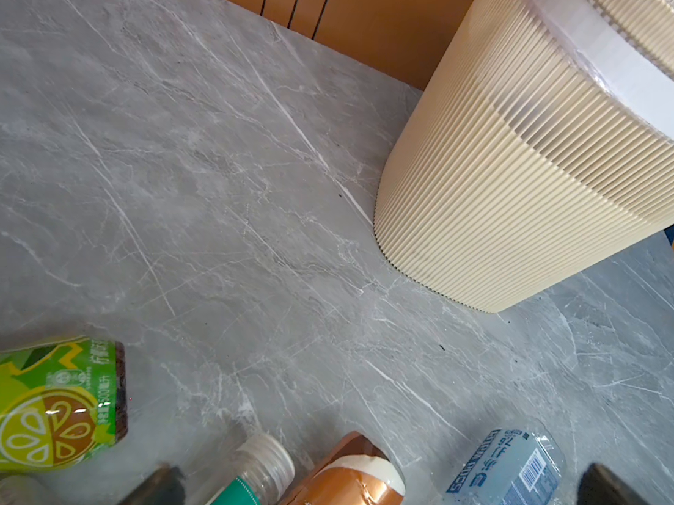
the surface at (426, 441) depth beyond the surface at (531, 480):
4.7 centimeters
